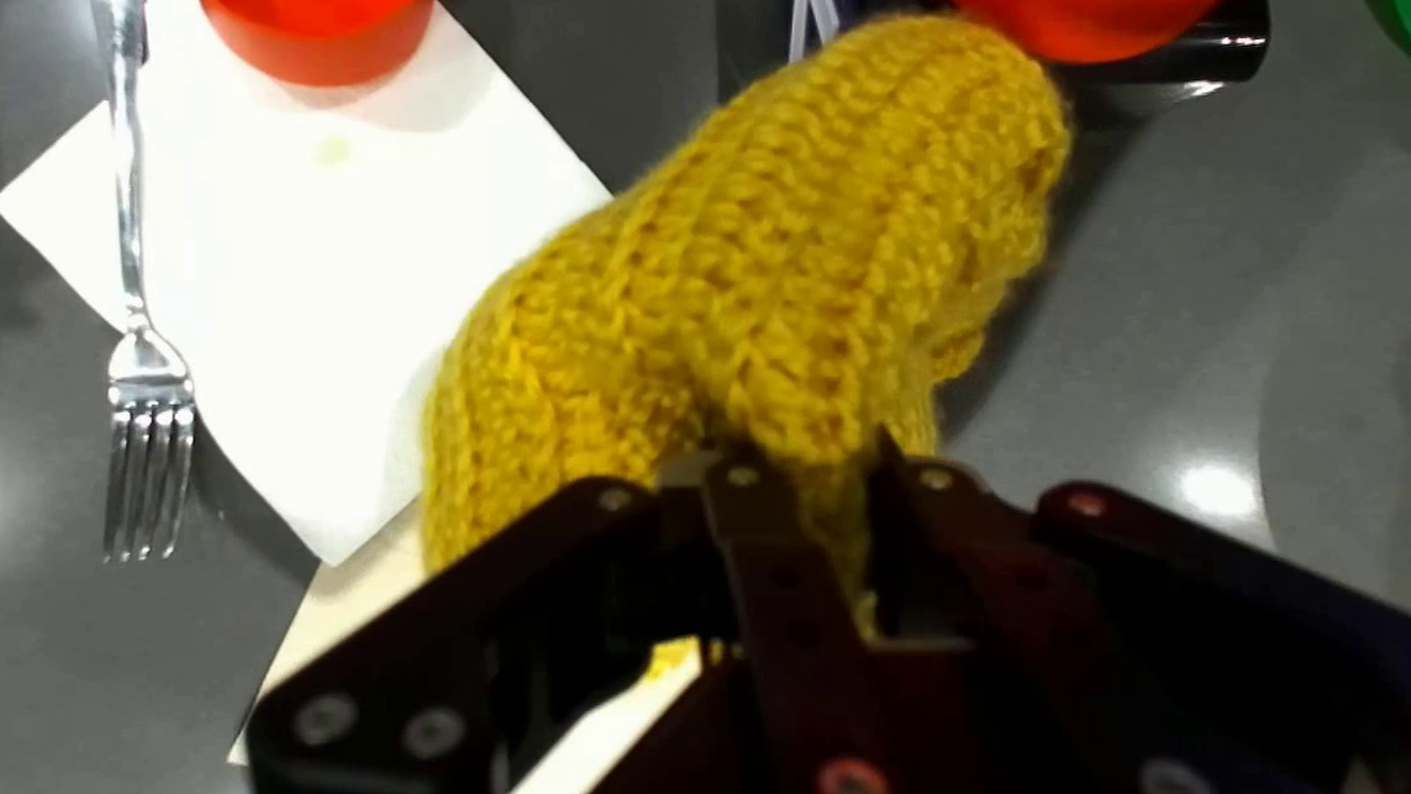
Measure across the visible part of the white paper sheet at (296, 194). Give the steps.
Physical size ~ 14.2 cm
Endpoints: (154, 326), (469, 36)
Apparent size = sqrt((469 - 154)**2 + (326 - 36)**2) = 428 px
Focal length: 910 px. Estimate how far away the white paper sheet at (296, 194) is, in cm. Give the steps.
Distance from the camera = focal length * physical size / apparent size = 910 * 14.2 / 428 = 30.2 cm
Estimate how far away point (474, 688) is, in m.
0.089
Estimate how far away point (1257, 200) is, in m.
0.311
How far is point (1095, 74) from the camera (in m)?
0.237
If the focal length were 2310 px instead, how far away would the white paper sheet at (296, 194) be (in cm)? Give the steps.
Distance from the camera = focal length * physical size / apparent size = 2310 * 14.2 / 428 = 76.6 cm
